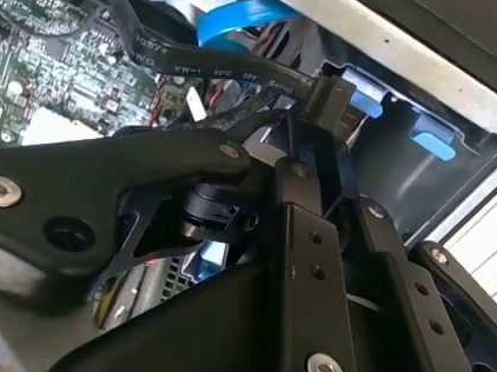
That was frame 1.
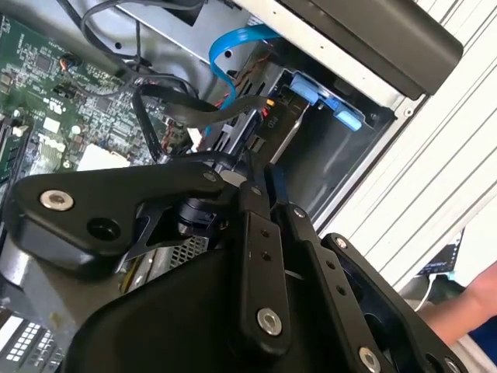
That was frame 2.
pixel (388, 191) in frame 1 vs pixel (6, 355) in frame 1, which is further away pixel (388, 191) in frame 1
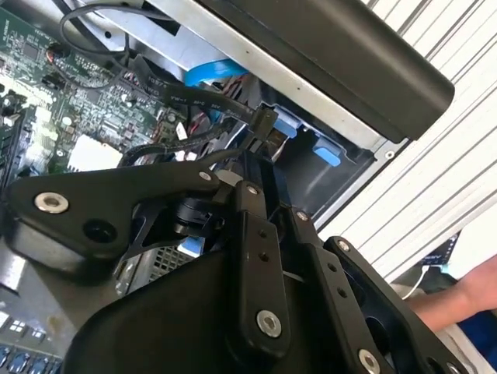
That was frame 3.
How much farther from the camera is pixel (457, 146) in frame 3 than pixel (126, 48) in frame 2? 5.2 centimeters
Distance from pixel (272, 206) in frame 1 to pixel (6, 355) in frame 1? 5.7 centimeters
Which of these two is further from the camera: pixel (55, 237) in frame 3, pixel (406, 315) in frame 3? pixel (406, 315) in frame 3
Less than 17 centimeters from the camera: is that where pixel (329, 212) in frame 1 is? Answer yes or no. yes
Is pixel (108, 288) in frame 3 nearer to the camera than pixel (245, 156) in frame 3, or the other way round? pixel (108, 288) in frame 3
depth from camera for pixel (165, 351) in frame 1 6.9 centimeters
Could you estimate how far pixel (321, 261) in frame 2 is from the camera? 9.6 centimeters
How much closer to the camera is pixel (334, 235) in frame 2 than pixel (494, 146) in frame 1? 2.6 centimeters
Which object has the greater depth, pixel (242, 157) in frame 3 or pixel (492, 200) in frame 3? pixel (492, 200) in frame 3
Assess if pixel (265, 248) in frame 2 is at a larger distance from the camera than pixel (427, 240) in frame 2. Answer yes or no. no
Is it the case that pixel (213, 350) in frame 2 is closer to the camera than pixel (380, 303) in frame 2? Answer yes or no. yes
